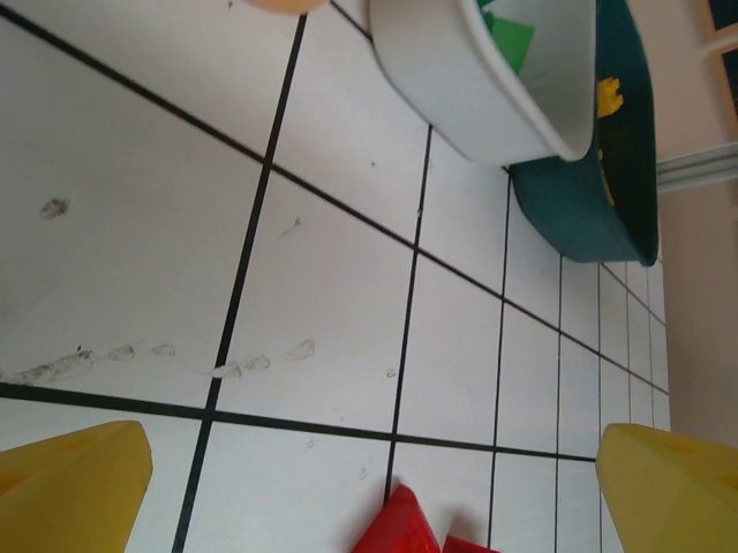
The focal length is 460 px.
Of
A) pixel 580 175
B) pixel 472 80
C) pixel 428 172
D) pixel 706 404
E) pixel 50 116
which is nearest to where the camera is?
pixel 50 116

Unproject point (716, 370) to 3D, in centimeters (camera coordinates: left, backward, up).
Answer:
(-50.8, -65.5, -13.3)

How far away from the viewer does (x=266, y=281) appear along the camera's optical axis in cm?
18.1

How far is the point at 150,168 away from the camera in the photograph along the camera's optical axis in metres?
0.152

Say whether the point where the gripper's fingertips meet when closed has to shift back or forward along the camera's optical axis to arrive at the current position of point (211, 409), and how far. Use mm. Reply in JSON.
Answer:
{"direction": "forward", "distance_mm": 65}

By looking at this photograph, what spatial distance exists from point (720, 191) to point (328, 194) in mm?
802

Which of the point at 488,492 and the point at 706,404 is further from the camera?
the point at 706,404

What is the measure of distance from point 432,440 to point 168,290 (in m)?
0.161

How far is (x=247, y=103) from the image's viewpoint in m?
0.183

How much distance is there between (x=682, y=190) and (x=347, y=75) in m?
0.775

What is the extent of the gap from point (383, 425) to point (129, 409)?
11.8cm

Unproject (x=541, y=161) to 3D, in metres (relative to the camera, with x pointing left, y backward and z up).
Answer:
(-0.124, -0.323, 0.083)

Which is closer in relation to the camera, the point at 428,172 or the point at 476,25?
the point at 476,25

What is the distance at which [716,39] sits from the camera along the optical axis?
0.547 meters

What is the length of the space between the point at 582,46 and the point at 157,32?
0.941 ft

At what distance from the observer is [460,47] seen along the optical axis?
8.21 inches

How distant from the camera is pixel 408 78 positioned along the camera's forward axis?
240 mm

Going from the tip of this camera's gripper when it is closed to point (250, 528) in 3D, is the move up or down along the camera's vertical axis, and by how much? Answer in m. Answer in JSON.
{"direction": "down", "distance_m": 0.056}

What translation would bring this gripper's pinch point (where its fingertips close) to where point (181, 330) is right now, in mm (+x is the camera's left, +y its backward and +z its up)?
(64, -60, 17)

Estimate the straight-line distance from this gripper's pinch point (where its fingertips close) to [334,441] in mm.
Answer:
110

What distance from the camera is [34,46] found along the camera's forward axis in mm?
131

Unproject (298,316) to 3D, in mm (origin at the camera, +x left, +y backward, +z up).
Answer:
(29, -190, -15)

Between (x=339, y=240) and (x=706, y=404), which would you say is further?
(x=706, y=404)

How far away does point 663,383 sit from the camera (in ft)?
2.074

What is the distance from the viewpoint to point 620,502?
0.087m

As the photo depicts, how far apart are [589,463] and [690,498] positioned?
1.278ft

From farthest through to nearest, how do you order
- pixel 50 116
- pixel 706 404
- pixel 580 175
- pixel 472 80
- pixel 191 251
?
pixel 706 404 > pixel 580 175 > pixel 472 80 > pixel 191 251 > pixel 50 116
